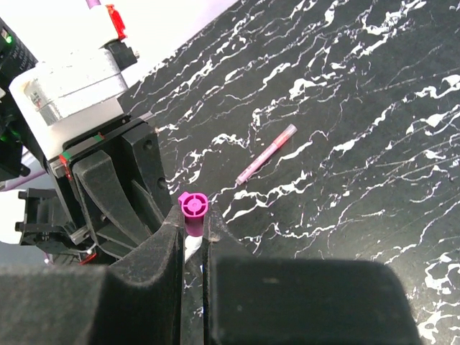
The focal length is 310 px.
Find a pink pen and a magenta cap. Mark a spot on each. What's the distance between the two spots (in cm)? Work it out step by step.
Pink pen: at (292, 129), depth ≈ 46.4 cm
Magenta cap: at (192, 201), depth ≈ 13.4 cm
Gap in the image plane ≈ 14.9 cm
Depth gap = 46.4 - 13.4 = 33.0 cm
Straight-line distance = sqrt(gap in the image plane^2 + depth gap^2) = sqrt(14.9^2 + 33.0^2) = 36.2 cm
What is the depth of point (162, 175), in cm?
22.9
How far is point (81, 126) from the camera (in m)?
0.196
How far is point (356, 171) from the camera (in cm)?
41.1
